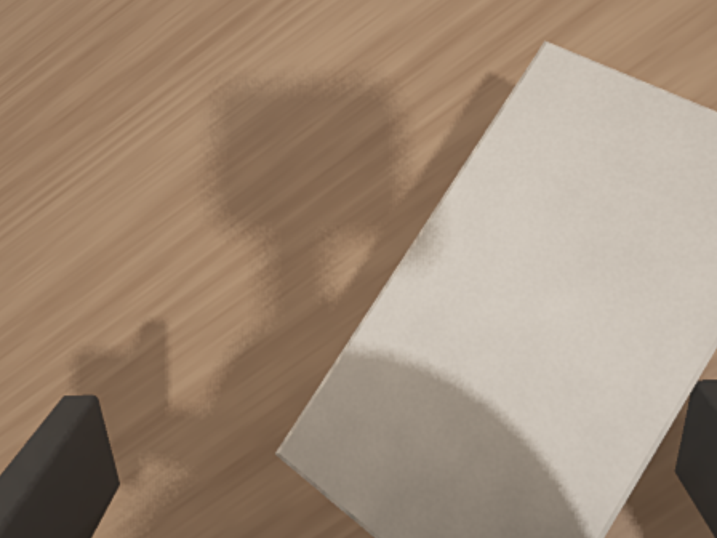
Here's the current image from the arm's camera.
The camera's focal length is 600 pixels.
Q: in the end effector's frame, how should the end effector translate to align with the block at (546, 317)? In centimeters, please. Right 2.4 cm, up 2.2 cm.
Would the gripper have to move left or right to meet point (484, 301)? Right.
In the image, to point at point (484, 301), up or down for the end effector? Up.
